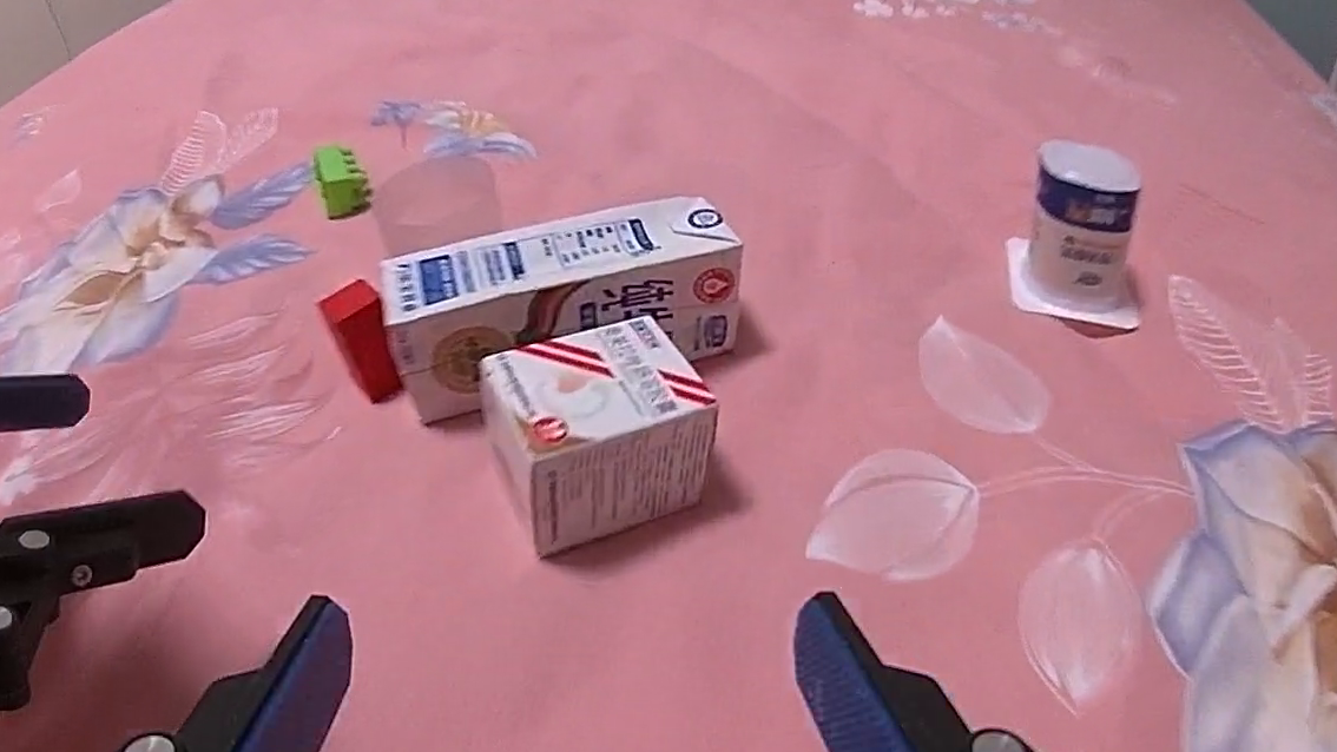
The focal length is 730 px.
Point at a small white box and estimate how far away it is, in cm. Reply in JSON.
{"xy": [603, 443], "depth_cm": 18.5}
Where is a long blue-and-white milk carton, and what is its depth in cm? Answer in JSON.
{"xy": [565, 312], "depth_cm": 23.2}
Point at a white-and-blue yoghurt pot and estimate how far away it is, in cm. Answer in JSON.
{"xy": [1085, 236], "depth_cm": 23.0}
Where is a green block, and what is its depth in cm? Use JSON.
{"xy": [341, 182], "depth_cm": 33.5}
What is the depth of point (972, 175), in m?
0.32
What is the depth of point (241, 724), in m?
0.08
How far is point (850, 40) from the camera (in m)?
0.45
